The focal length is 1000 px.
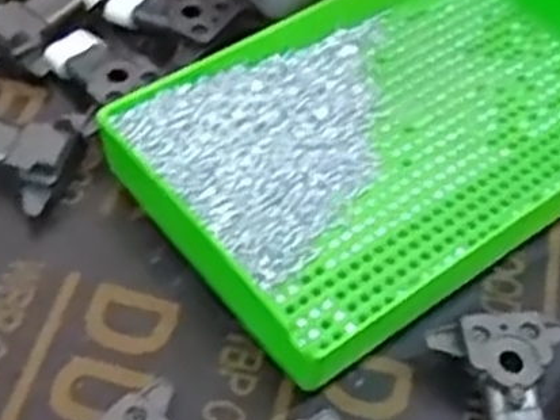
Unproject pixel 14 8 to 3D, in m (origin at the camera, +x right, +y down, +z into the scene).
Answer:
(-0.130, -0.098, 0.485)

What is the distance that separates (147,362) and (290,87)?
143 mm

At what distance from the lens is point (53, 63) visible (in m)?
0.48

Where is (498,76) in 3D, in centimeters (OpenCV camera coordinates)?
(10.8, -6.6, 49.6)

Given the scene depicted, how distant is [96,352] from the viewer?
1.301 ft

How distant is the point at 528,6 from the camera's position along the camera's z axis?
0.52 m

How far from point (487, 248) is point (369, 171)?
0.06m

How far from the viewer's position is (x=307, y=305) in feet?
1.33

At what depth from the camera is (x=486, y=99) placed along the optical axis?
48.5 cm

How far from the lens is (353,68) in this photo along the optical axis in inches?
18.97

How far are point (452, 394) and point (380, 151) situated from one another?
0.12 m

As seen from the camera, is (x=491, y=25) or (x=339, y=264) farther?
(x=491, y=25)

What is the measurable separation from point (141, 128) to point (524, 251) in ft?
0.58

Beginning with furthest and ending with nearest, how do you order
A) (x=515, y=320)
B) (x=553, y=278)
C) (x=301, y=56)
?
(x=301, y=56) > (x=553, y=278) > (x=515, y=320)

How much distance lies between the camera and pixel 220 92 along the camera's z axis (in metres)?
0.44

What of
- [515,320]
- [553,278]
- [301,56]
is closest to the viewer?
[515,320]

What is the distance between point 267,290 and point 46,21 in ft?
0.59

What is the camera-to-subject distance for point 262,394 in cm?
39.3

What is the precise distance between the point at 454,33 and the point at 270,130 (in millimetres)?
132

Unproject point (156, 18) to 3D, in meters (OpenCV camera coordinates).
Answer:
(-0.061, -0.095, 0.492)

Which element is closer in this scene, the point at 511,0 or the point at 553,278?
the point at 553,278

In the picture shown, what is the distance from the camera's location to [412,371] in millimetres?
407

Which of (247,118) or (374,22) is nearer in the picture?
(247,118)
